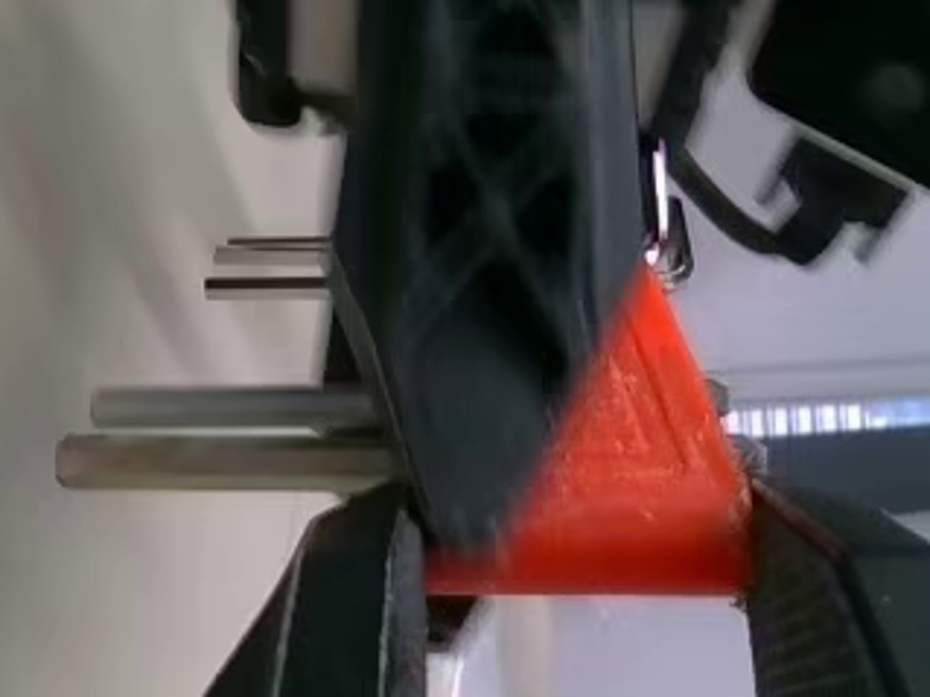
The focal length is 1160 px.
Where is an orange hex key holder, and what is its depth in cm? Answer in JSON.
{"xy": [622, 470], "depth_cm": 9.6}
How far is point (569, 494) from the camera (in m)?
0.095
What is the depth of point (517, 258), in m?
0.097
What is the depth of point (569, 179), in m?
0.097
